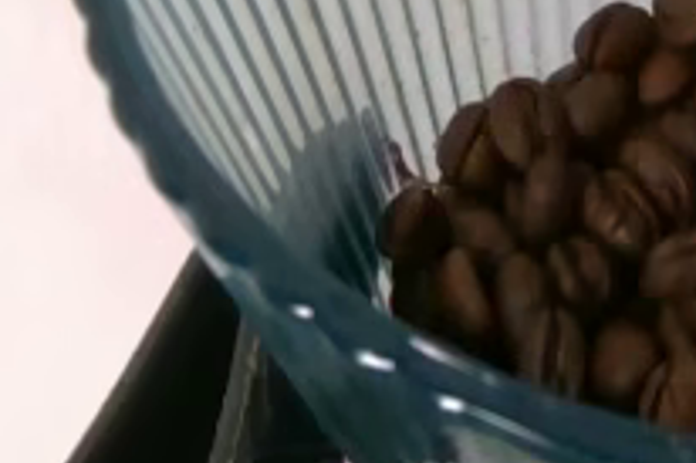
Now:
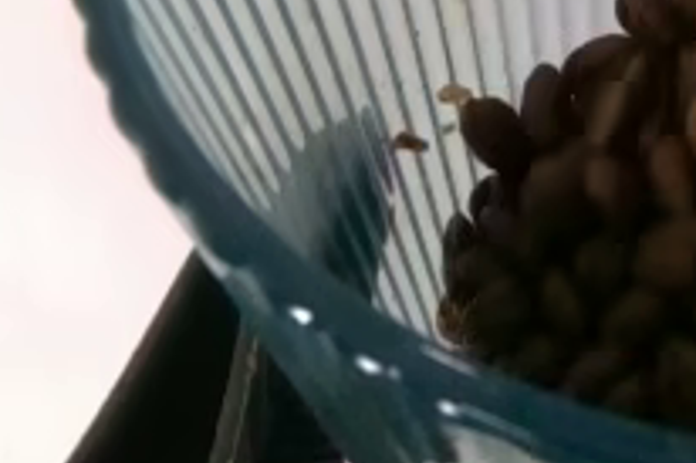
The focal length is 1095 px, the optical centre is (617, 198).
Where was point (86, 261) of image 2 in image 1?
out of view
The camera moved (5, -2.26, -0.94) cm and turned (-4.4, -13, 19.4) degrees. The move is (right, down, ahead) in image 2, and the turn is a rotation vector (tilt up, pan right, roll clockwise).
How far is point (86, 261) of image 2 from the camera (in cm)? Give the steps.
Match in image 1: out of view, so can't triangulate
Depth ≈ 34.1 cm
